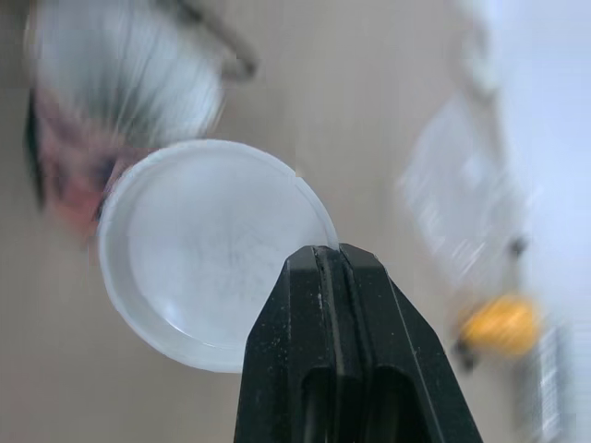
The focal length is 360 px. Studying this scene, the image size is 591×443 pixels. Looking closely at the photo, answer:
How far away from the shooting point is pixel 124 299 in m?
0.113

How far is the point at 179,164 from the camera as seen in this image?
10.7cm

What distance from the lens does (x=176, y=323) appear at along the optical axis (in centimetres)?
11.9

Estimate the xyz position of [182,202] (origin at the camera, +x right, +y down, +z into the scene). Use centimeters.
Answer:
(-3.6, -0.6, 11.3)

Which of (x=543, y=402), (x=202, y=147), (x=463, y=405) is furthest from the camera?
(x=543, y=402)

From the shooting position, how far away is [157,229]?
0.115m

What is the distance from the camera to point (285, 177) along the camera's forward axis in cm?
10.8

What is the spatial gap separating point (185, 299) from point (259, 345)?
6.5 centimetres

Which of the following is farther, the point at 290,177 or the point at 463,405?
the point at 290,177

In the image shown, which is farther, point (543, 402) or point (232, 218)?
point (543, 402)

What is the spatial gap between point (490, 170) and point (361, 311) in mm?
629

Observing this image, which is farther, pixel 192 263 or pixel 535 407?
pixel 535 407

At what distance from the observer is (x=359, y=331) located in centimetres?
6.1

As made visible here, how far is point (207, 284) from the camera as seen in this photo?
0.118 m

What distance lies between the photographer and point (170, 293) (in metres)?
0.118

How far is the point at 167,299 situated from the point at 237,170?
0.161ft

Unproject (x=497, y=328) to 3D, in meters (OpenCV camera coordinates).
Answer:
(0.245, 0.130, 0.437)

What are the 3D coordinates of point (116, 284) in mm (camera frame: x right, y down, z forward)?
(-56, 19, 112)

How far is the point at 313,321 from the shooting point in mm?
63

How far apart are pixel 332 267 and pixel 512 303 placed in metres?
0.467

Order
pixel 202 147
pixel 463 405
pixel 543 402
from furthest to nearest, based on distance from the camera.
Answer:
pixel 543 402 → pixel 202 147 → pixel 463 405

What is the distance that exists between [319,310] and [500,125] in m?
0.757

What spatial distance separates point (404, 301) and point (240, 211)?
6.1 cm
